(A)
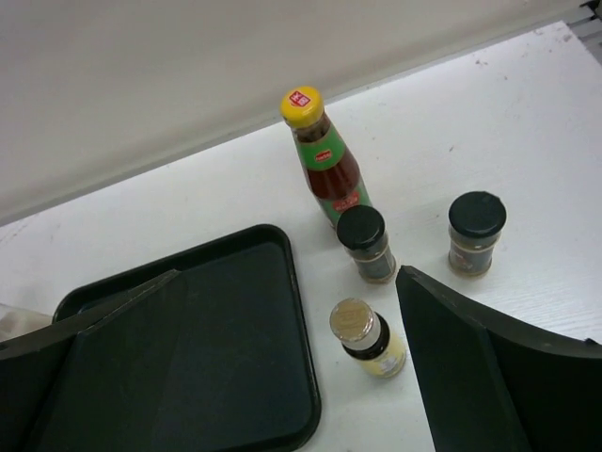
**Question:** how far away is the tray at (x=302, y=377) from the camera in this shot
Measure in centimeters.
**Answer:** Roughly 37.3cm from the viewpoint.

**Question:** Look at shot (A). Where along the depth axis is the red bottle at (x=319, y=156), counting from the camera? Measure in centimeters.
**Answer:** The camera is 30.9cm from the red bottle at (x=319, y=156).

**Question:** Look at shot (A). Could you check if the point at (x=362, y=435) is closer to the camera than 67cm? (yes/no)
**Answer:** Yes.

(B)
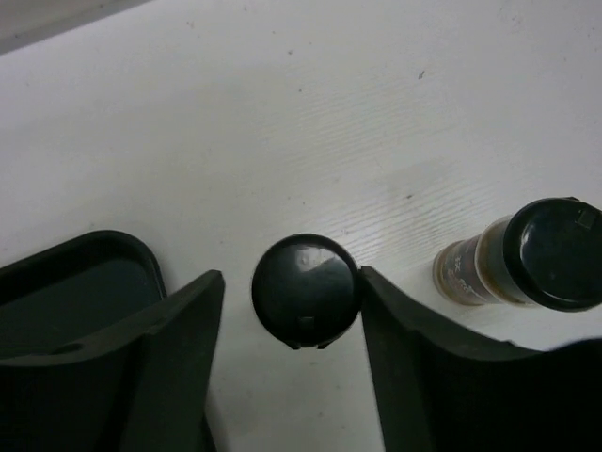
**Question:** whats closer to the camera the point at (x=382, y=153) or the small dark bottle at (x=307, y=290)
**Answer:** It's the small dark bottle at (x=307, y=290).

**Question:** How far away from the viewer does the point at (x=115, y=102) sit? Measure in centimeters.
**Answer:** 27.5cm.

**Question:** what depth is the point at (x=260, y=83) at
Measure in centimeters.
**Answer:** 27.0cm or so.

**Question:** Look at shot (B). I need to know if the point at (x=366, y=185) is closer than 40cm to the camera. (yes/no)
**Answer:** Yes.

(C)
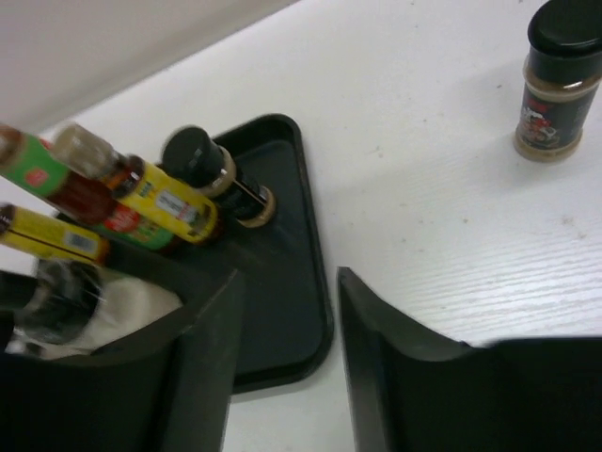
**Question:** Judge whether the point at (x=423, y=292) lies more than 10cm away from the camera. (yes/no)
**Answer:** Yes.

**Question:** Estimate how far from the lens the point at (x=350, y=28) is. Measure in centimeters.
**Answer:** That's 38.4cm.

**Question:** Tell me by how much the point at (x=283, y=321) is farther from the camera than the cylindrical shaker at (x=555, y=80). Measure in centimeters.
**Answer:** Roughly 10.2cm.

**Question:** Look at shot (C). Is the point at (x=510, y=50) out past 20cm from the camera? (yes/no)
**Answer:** Yes.

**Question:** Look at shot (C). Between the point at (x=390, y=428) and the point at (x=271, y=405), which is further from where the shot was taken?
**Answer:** Looks like the point at (x=271, y=405).

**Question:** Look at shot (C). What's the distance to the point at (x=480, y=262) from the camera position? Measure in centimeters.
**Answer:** Depth: 25.1cm.

